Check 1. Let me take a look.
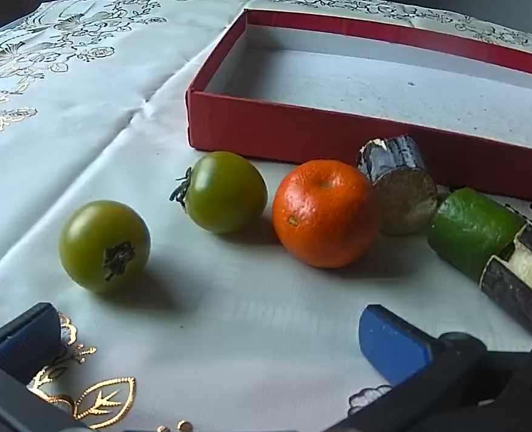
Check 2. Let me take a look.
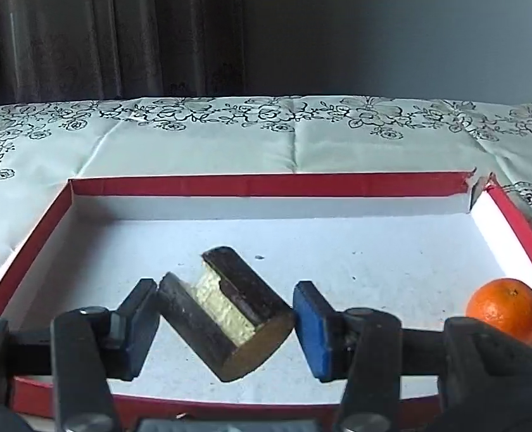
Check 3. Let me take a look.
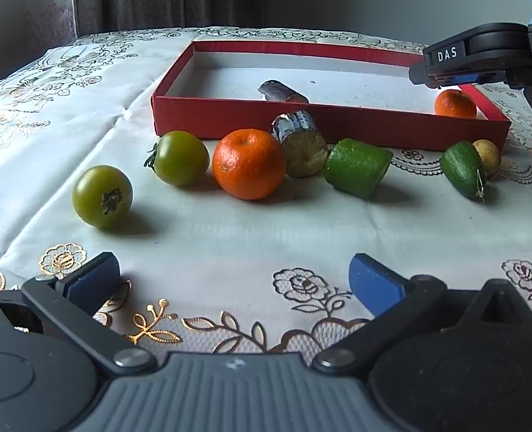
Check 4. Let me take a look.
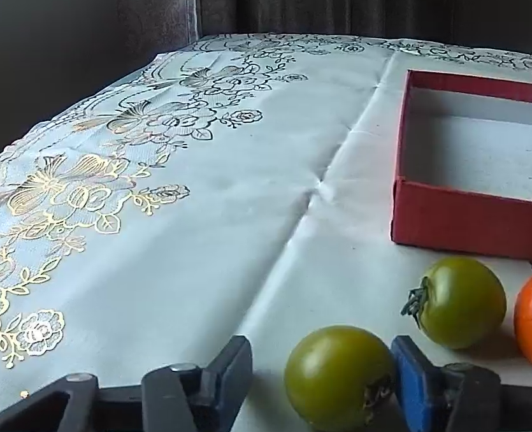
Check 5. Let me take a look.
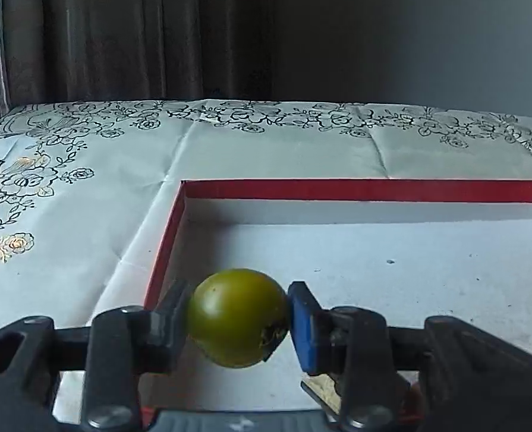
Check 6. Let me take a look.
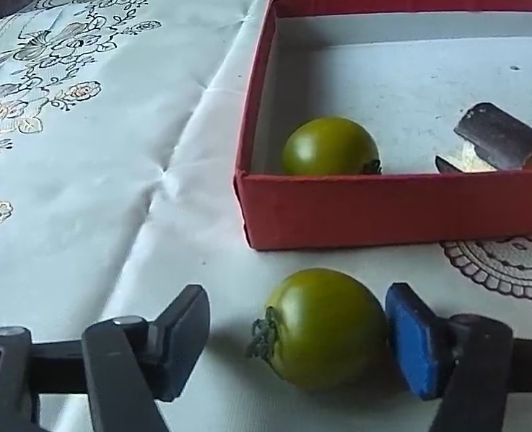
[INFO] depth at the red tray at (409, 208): 17.6 cm
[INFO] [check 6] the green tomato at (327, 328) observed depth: 13.8 cm
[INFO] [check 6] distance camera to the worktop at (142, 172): 25.0 cm
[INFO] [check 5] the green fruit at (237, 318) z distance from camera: 11.4 cm
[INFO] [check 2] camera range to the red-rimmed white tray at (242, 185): 34.3 cm
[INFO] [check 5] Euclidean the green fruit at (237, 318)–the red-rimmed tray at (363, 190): 22.6 cm
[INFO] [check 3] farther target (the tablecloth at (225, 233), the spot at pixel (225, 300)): the tablecloth at (225, 233)
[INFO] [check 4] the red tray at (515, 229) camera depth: 19.5 cm
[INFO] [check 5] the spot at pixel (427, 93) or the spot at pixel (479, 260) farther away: the spot at pixel (427, 93)
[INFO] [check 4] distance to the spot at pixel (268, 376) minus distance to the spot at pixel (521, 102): -16.7 cm
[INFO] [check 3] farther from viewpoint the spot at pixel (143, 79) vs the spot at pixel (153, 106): the spot at pixel (143, 79)
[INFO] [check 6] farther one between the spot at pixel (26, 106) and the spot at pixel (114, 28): the spot at pixel (114, 28)
